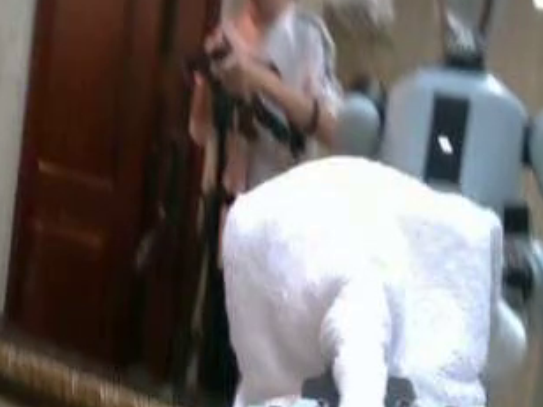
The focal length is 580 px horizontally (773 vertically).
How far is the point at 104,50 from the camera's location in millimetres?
2113

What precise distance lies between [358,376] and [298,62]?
59.53 inches

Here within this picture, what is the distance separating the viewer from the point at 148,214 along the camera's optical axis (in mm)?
2006

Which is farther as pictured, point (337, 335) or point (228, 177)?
point (228, 177)

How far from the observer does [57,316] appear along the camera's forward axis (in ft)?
7.004

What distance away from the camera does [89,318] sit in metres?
2.089

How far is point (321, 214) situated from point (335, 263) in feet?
0.060

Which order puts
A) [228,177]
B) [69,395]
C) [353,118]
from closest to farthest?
[69,395] → [353,118] → [228,177]

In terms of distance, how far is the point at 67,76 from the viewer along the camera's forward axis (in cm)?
217.0

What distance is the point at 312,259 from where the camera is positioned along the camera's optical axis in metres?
0.193

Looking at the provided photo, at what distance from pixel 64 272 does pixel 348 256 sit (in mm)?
2101

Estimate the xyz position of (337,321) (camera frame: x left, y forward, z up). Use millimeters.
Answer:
(-21, 178, -28)

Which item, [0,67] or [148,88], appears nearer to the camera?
[0,67]

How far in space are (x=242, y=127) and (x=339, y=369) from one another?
4.662ft

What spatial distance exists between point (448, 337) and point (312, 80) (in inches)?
58.14

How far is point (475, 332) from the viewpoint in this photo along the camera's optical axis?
199 millimetres

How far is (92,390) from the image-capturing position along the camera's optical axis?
544mm

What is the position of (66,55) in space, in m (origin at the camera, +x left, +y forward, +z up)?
(0.746, 2.169, 0.410)

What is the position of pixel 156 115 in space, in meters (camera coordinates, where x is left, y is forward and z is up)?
(0.395, 2.031, 0.233)

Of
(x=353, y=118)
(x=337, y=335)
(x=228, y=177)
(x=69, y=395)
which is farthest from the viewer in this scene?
(x=228, y=177)

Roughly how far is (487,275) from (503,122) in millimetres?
889

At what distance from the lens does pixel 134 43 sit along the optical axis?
81.39 inches

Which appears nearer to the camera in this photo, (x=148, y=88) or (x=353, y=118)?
(x=353, y=118)
